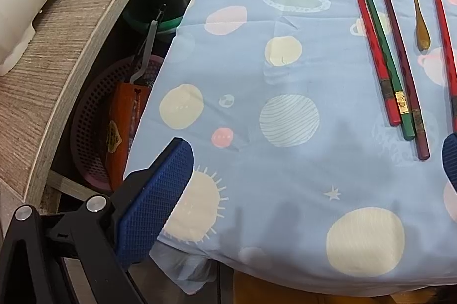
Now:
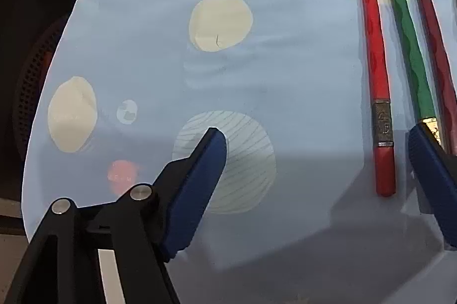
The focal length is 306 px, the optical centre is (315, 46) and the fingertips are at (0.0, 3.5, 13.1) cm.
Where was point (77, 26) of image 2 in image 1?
[179, 54]
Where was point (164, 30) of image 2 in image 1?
[246, 54]
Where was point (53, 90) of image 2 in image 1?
[164, 94]
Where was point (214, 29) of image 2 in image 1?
[280, 54]
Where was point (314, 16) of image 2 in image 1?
[336, 44]
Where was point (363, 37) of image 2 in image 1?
[369, 51]
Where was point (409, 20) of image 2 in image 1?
[386, 45]
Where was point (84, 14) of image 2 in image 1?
[183, 47]
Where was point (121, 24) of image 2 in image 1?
[216, 53]
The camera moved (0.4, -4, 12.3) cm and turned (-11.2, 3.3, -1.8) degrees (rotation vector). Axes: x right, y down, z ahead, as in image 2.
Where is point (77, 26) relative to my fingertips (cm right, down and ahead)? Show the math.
In image 1: (179, 54)
Lens distortion: too large to triangulate
Depth ≈ 16.4 cm
Right of the camera ≈ -16.4 cm
Down from the camera ≈ -1.4 cm
From the fingertips = (right, down, depth) − fingertips = (-16.4, -1.4, 16.4) − (0.0, 3.5, 13.1) = (-16.4, -4.9, 3.3) cm
Between the fingers? no
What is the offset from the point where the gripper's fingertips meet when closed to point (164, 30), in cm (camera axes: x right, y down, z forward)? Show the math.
In image 1: (246, 54)
Lens distortion: too large to triangulate
Depth ≈ 15.5 cm
Right of the camera ≈ -8.4 cm
Down from the camera ≈ -0.9 cm
From the fingertips = (right, down, depth) − fingertips = (-8.4, -0.9, 15.5) − (0.0, 3.5, 13.1) = (-8.4, -4.4, 2.4) cm
Between the fingers? no
